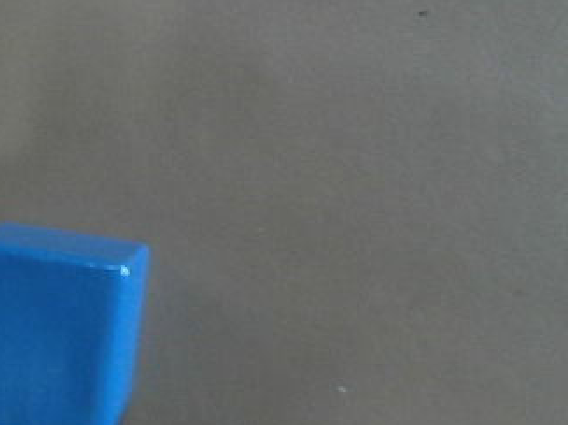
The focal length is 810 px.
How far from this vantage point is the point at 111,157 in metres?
0.260

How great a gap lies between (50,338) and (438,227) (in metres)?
0.126

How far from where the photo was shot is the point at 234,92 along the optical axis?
260 mm

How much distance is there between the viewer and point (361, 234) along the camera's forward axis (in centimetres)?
26.5

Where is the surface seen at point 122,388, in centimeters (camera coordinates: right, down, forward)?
(-4.8, 5.3, 24.3)

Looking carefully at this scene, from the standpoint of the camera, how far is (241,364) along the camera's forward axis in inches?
10.50

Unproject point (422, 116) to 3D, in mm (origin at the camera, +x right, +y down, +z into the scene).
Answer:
(44, -31, 264)

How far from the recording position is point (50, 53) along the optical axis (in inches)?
10.10

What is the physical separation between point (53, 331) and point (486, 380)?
13.9cm

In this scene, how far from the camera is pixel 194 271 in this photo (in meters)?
0.264

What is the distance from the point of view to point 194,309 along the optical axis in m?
0.265

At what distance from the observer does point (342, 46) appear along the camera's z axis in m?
0.261

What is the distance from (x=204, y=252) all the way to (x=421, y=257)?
6.9 centimetres

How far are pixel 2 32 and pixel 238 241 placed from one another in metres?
0.103

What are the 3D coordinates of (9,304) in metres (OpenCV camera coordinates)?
(-0.073, 0.025, 0.211)

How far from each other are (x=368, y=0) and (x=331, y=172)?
2.21 inches

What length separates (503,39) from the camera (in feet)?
0.863

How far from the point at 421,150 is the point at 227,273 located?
0.073m
